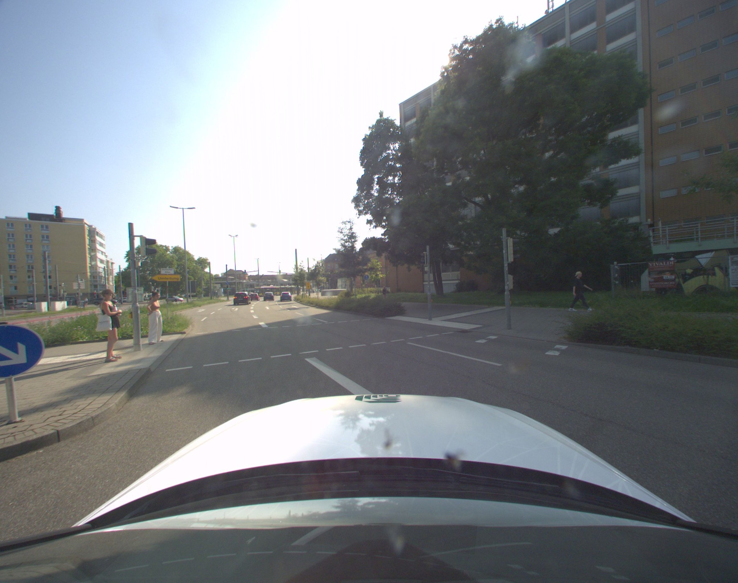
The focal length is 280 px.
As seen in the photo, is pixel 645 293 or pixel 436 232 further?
pixel 436 232

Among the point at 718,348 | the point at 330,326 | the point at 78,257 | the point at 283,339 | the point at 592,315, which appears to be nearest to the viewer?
the point at 718,348

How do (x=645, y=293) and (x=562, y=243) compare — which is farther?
(x=562, y=243)

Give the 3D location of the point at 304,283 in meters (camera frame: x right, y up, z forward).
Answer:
(-9.32, 0.78, 36.83)

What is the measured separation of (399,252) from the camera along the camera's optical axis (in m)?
23.7

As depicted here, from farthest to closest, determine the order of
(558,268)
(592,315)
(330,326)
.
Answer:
(558,268) > (330,326) > (592,315)

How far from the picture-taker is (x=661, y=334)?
5.82m

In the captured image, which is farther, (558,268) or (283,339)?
(558,268)

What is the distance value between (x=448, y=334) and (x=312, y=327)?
19.2ft

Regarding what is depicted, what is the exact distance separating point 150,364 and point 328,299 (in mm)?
19653

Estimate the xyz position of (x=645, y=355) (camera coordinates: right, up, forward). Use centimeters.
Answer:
(576, -138, 586)

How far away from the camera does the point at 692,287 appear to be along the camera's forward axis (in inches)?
490

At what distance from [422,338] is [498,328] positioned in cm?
324

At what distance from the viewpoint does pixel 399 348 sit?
24.1ft

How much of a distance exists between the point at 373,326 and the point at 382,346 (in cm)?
433

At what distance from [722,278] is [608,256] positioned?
855cm

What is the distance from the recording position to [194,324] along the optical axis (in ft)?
46.7

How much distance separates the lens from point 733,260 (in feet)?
35.6

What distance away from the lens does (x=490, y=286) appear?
3245 centimetres

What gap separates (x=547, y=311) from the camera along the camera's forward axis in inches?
509

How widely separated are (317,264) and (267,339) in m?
22.7

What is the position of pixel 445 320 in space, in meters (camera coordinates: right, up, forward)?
(3.24, -1.39, 12.59)

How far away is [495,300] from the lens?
17748 millimetres
